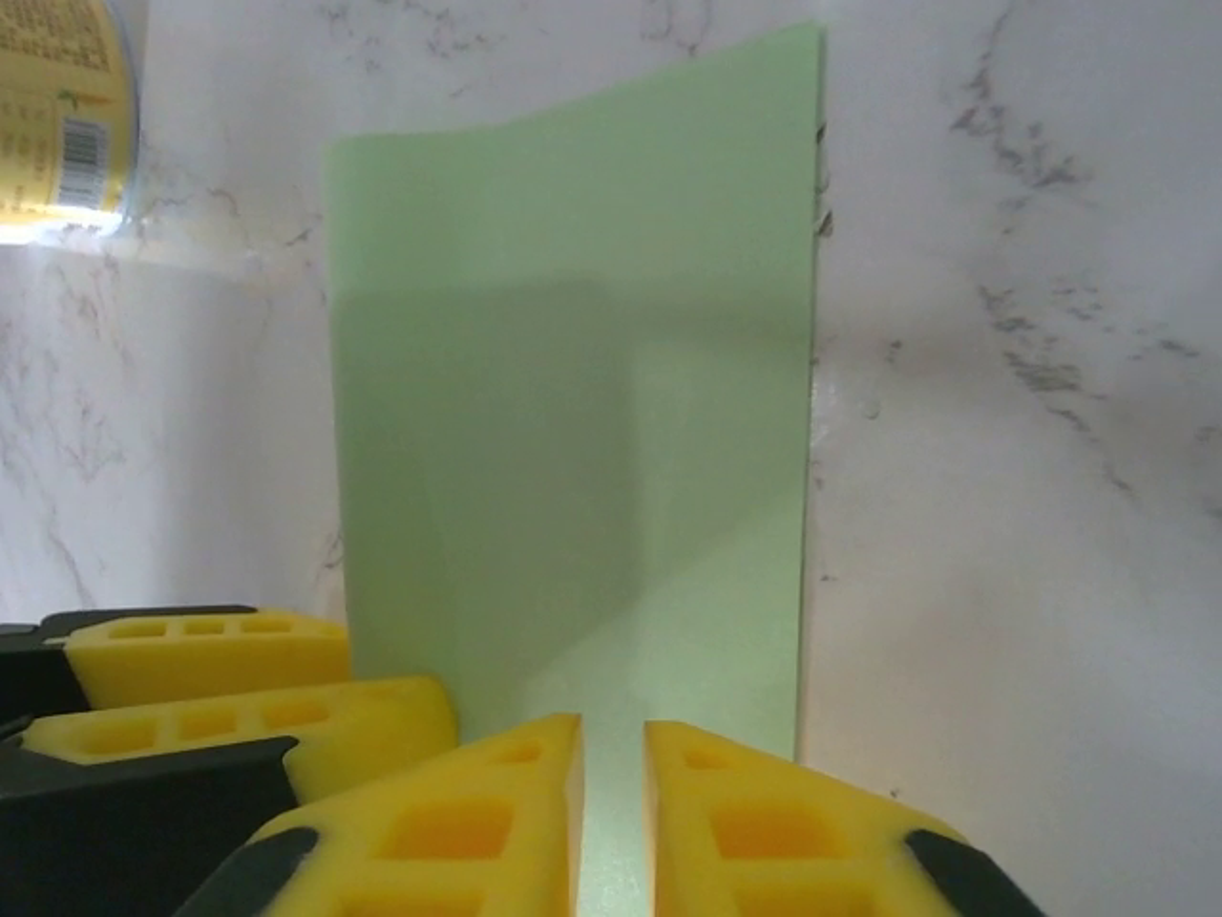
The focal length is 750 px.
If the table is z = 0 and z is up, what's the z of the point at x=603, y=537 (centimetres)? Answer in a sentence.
Its height is 0.0 cm.
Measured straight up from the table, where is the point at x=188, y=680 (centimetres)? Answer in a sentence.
Its height is 3.5 cm.
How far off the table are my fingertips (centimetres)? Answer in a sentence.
The drop is 1.8 cm.
